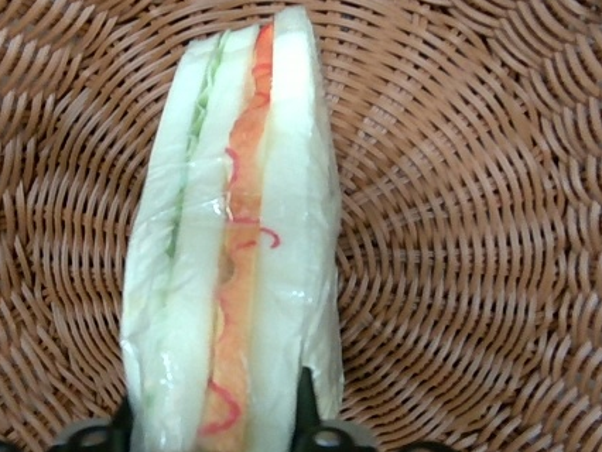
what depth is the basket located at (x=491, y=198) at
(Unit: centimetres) Approximately 21.0 cm.
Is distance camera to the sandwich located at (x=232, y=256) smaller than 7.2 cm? no
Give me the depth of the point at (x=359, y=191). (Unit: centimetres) It's about 21.8 cm away.
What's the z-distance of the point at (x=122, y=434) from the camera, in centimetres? Maybe 11.9 cm.
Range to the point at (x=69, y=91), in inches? Its depth is about 8.5 in.
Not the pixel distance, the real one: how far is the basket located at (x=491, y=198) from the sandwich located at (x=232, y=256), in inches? I'd say 4.6 in.
